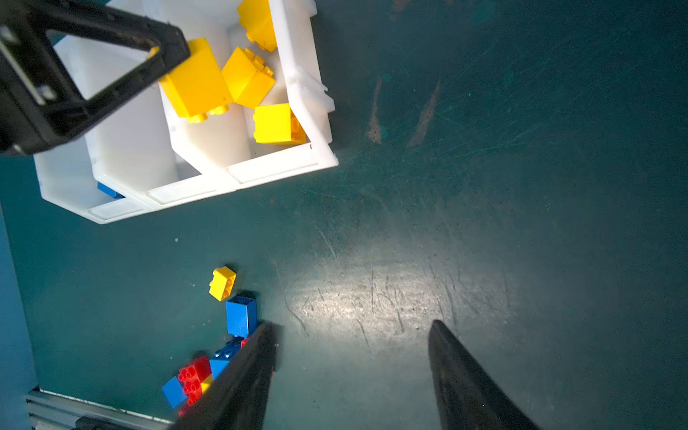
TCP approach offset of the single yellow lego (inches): 6
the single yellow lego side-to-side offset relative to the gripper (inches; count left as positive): 6
